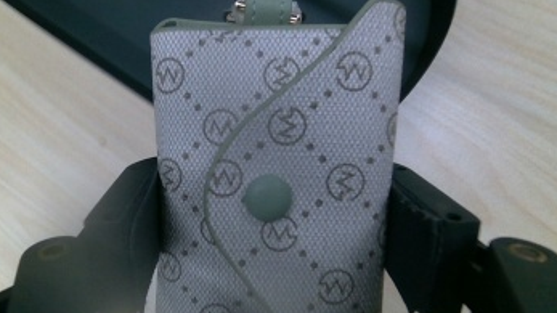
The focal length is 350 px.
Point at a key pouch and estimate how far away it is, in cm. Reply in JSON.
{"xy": [276, 93], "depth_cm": 7.2}
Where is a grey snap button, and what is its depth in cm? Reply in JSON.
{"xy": [267, 199], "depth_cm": 7.5}
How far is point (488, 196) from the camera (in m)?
0.177
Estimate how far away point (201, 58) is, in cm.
7.3
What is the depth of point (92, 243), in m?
0.065
